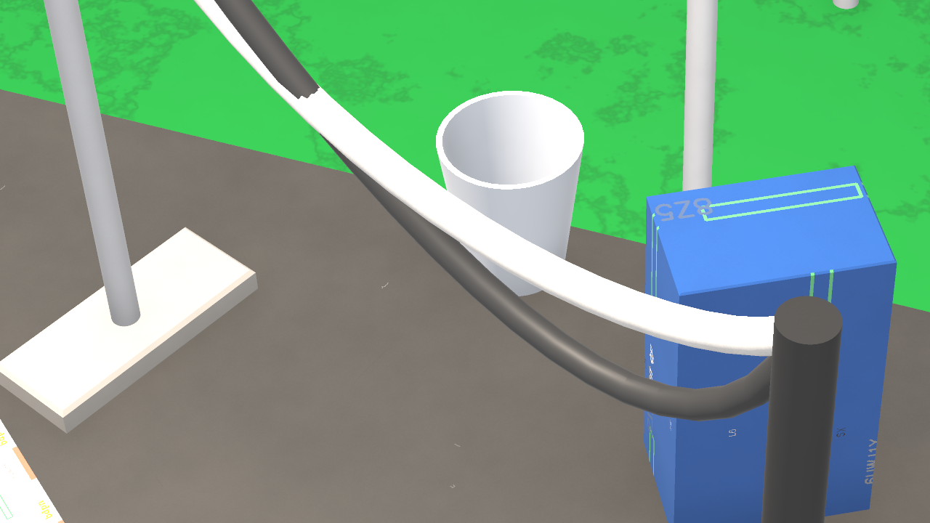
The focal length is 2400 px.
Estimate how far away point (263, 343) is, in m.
1.158
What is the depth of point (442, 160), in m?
1.126
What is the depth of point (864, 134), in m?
2.446
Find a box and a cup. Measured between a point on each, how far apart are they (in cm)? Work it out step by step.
Box: pixel (753, 275), depth ≈ 95.7 cm
Cup: pixel (515, 155), depth ≈ 117.8 cm
Gap across the image ≈ 10.7 cm
Depth gap = 117.8 - 95.7 = 22.1 cm
Distance = √(gap across the image² + depth gap²) = √(10.7² + 22.1²) = 24.6 cm
